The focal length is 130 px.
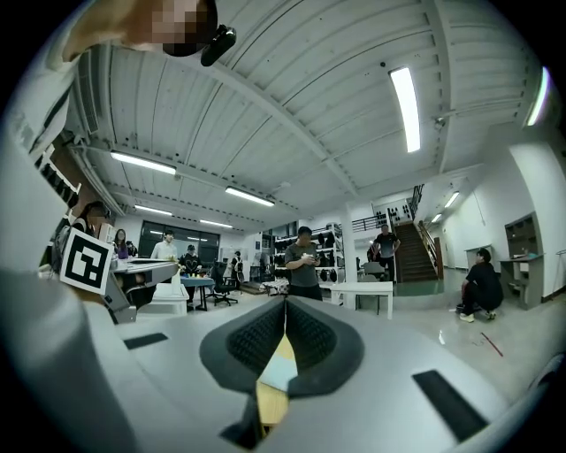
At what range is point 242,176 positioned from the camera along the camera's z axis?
8.947 ft

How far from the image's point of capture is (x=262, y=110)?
1.365 meters

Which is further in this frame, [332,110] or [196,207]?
[196,207]

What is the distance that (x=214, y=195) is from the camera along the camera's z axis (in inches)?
132.27

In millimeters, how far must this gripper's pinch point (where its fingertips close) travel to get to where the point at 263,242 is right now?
6104

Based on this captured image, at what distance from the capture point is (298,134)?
5.116ft

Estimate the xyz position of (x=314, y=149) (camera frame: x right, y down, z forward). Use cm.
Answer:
(43.6, -121.4, 181.2)

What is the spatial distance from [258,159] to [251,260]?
14.515 feet

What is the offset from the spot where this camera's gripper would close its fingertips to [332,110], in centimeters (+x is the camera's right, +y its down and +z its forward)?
(61.1, -161.5, 122.7)

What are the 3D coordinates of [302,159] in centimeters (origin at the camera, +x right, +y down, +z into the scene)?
(32.1, -130.6, 228.4)

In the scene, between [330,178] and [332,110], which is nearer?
[332,110]

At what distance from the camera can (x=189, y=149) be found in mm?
1804

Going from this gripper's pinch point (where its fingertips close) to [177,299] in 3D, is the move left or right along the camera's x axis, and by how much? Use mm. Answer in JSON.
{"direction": "left", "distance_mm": 933}

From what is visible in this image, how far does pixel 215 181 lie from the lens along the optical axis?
2599 mm

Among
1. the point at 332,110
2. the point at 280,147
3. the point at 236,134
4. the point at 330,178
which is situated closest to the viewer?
the point at 332,110

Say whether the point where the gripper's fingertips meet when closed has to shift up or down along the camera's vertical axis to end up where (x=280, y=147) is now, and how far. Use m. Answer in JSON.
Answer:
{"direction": "up", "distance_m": 1.432}

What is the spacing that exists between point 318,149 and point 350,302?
3225mm

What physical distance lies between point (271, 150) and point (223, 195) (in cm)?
205.8

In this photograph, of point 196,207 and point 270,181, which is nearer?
point 270,181

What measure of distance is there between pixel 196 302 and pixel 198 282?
115.8 centimetres

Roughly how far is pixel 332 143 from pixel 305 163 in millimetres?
640

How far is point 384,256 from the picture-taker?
354.8 centimetres

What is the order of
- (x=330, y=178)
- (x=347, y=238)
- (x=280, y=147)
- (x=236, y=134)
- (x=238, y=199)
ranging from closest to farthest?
(x=236, y=134)
(x=280, y=147)
(x=330, y=178)
(x=347, y=238)
(x=238, y=199)

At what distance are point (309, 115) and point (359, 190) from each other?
7.752ft

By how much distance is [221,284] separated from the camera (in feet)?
11.378

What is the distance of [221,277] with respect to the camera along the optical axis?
3591 millimetres

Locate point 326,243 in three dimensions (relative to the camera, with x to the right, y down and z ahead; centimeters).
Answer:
(97.2, 31.4, 305.8)
